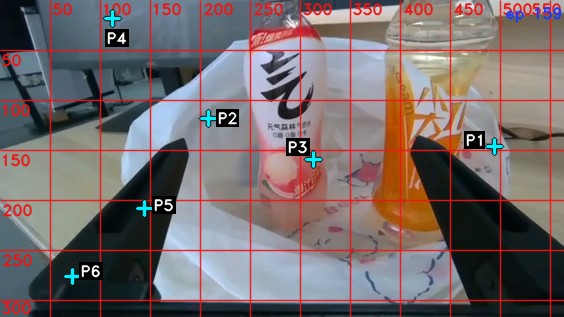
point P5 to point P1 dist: 287 mm
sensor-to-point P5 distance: 82 mm
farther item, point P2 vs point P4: point P4
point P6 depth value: 62 mm
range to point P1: 255 mm
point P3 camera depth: 248 mm
